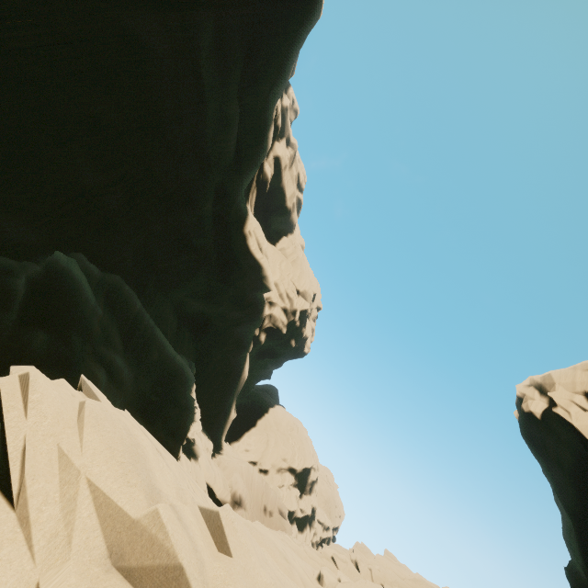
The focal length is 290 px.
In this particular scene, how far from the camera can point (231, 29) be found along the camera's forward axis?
1440 cm

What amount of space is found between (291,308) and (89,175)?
31.5m

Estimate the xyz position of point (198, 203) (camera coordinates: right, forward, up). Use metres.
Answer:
(-6.41, 19.83, 6.10)

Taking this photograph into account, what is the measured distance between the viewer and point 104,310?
44.7 ft

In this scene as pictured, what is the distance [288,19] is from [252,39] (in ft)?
10.6

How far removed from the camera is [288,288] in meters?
42.4

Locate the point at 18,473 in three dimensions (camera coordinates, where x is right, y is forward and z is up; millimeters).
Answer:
(-2227, 2379, -1453)

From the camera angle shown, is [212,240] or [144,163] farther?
[212,240]

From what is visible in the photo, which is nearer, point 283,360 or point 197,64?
point 197,64

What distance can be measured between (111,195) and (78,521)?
652 inches

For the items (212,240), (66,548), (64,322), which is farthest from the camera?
(212,240)

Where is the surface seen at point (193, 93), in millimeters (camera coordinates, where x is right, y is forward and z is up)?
(-5419, 15836, 10813)

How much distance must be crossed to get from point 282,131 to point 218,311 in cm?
3279

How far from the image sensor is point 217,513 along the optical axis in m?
2.75

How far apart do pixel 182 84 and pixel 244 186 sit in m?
12.7

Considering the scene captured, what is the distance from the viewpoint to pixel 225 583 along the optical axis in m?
2.11

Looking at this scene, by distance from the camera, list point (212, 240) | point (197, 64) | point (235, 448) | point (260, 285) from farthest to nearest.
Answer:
point (235, 448) → point (260, 285) → point (212, 240) → point (197, 64)

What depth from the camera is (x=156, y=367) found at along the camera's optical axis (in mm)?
18031

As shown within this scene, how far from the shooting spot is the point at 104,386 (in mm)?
12023

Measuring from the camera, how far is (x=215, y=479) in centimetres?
2325

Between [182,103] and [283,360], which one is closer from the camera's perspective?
[182,103]

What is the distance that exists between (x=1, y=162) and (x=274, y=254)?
3500 centimetres

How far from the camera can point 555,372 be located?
19.3 metres
